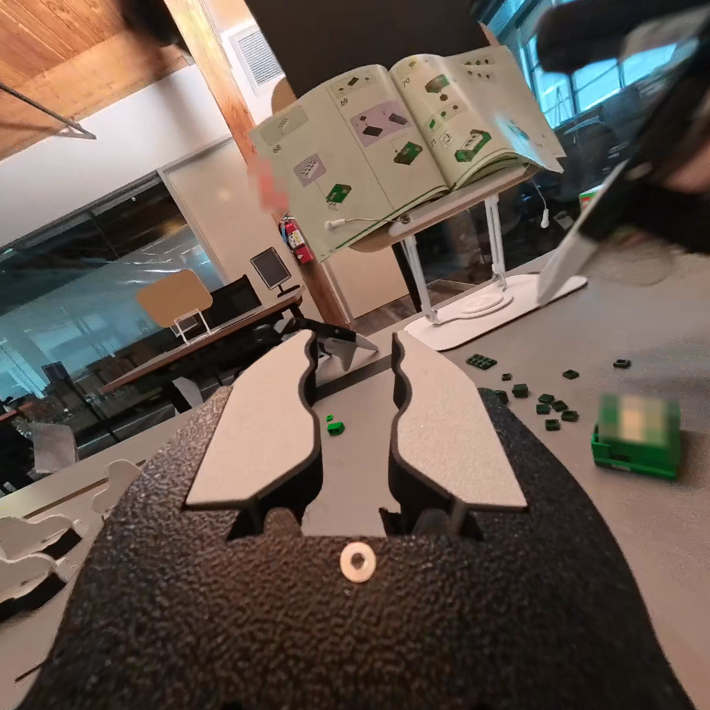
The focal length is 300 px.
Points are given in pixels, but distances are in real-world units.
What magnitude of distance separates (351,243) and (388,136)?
130 mm

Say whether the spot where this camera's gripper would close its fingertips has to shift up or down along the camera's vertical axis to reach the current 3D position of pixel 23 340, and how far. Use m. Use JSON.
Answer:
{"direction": "up", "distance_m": 0.168}

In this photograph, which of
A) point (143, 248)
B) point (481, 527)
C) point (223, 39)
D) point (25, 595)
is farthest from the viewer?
point (143, 248)

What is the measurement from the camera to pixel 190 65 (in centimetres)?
295.5

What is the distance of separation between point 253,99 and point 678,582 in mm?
4219

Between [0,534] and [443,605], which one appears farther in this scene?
[0,534]

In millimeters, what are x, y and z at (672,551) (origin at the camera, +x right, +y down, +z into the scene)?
(133, 82, 125)

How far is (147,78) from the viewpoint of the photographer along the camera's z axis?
2913 mm

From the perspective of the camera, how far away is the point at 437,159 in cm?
36.7

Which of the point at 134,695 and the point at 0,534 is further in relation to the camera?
the point at 0,534

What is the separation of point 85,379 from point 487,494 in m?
5.329

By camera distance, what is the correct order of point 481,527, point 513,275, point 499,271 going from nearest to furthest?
point 481,527
point 499,271
point 513,275

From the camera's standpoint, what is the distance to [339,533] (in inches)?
7.98

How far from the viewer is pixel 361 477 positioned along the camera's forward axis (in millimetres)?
242

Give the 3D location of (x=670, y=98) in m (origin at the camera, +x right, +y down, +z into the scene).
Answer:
(0.152, -0.123, 0.143)

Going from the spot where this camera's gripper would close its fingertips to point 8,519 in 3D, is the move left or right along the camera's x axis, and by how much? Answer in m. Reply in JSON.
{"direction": "left", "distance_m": 0.334}

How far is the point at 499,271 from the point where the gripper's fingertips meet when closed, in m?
0.432

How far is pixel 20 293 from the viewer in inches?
139.80

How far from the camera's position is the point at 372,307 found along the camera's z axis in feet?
13.101

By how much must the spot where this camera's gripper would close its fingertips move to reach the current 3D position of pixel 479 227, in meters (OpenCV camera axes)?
(1.232, -1.253, 2.806)

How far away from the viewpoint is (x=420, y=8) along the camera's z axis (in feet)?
1.272

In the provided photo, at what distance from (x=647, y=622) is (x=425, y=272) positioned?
4226 mm

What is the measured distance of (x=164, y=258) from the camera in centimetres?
364.5

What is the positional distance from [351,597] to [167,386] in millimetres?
2380

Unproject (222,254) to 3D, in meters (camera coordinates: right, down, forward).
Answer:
(-1.572, -1.195, 3.532)

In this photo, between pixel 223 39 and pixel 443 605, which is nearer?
pixel 443 605

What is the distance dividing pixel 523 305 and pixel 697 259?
169 mm
